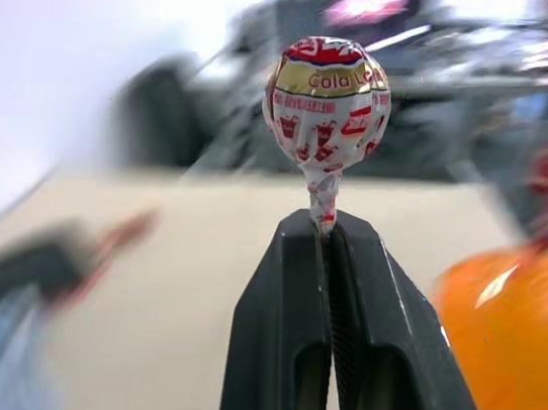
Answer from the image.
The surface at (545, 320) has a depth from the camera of 16.4 cm.
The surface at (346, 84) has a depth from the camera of 7.8 cm.
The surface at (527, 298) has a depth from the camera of 17.9 cm.
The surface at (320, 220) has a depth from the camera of 8.6 cm.
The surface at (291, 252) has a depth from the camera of 7.7 cm.
